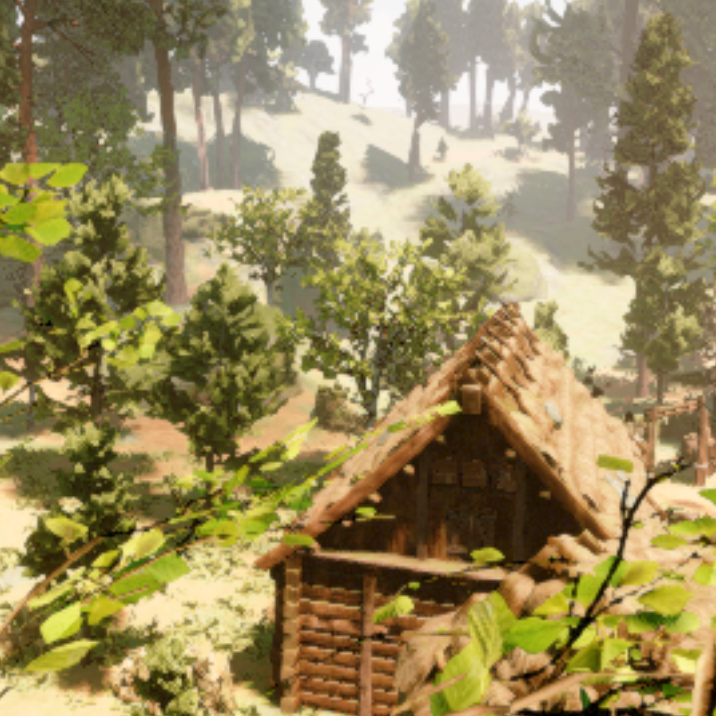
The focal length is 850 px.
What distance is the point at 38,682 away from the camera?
69.9ft

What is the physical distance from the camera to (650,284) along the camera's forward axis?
149 ft

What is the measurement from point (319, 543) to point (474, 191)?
1449 inches

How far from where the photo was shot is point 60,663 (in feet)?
12.1

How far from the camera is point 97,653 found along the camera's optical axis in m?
22.6

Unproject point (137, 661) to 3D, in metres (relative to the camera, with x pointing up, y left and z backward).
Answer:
(-7.07, 5.23, -20.83)

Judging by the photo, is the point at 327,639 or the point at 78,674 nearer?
the point at 327,639

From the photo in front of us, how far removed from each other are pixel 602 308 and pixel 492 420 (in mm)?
63870

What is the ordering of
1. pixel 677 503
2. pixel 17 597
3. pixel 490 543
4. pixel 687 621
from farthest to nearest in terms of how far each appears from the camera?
pixel 677 503 → pixel 17 597 → pixel 490 543 → pixel 687 621

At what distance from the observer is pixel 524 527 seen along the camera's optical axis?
18.5 meters

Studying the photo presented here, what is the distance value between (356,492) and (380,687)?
14.9 feet

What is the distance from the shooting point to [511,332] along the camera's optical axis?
24.6 meters

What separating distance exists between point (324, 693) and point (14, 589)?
429 inches

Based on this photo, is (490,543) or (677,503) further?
(677,503)

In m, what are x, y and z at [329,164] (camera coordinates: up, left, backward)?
(15.77, 2.27, -67.46)

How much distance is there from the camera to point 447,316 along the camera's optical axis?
31.5m

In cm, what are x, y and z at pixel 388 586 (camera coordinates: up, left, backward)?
(-490, -66, -1925)

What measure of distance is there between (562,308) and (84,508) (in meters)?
64.3

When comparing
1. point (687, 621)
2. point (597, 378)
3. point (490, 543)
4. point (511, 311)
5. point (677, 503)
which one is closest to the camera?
point (687, 621)

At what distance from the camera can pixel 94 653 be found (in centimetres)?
2268

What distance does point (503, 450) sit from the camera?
725 inches

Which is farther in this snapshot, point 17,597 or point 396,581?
point 17,597

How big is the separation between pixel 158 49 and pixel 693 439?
46.0m
